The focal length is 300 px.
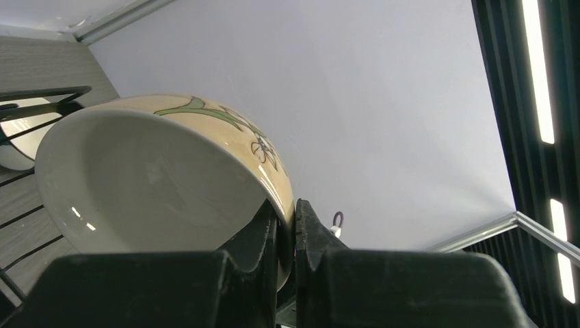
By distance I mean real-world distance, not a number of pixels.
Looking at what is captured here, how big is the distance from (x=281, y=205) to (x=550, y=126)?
8.447 feet

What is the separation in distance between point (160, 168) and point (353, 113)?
0.720 metres

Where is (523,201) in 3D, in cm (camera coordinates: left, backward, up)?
(-192.8, -240.8, -29.6)

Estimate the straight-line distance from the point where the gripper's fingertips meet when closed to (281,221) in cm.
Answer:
4.5

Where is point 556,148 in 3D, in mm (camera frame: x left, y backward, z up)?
(-1854, -2031, 121)

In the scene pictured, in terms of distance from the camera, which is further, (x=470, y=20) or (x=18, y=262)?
(x=470, y=20)

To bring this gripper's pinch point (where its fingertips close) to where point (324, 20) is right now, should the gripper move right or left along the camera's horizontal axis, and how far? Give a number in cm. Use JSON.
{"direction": "right", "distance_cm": 9.0}

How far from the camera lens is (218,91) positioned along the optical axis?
78.2cm

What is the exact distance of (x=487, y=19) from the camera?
191.6 cm

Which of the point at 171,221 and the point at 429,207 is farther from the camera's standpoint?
the point at 429,207

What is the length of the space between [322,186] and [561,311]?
3640 millimetres

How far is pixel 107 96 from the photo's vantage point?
27.07 inches

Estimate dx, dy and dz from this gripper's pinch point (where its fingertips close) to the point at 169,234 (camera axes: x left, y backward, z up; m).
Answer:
(0.070, -0.028, -0.024)

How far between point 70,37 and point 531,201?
307.9 cm

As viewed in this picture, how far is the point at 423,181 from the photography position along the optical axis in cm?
92.0

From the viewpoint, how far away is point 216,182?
0.579ft

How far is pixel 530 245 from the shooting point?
108.11 inches

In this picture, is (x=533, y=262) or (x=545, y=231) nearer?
(x=545, y=231)

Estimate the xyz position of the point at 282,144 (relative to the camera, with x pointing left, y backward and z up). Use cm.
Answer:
(2.2, -84.6, 6.1)

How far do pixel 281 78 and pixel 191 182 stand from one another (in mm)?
651

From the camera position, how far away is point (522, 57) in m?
1.942

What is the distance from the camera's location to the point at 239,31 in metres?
0.734

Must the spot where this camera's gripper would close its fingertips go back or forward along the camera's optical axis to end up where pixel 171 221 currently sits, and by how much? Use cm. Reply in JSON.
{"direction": "forward", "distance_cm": 3.1}

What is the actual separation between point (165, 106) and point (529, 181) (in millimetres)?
2954

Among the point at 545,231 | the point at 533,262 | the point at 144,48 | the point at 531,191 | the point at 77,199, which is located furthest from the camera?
the point at 533,262

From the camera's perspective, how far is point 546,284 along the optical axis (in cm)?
289.0

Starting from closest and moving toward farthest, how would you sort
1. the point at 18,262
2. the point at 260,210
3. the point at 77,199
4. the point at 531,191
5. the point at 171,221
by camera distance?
1. the point at 260,210
2. the point at 77,199
3. the point at 171,221
4. the point at 18,262
5. the point at 531,191
